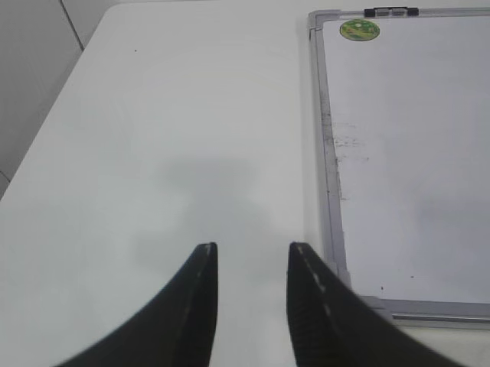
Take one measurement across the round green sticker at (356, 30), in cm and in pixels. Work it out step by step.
True size: about 5.4 cm
Opposite edges: (340, 30), (379, 30)
Size in pixels = 379 - 340 = 39 px
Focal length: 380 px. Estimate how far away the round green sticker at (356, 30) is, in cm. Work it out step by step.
Depth = focal length * true size / size in pixels = 380 * 5.4 / 39 = 52.6 cm
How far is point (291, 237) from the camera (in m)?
0.35
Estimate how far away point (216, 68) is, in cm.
52.0
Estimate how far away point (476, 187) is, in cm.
36.5
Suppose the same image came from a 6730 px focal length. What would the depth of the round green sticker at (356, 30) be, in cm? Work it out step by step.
Depth = focal length * true size / size in pixels = 6730 * 5.4 / 39 = 931.8 cm
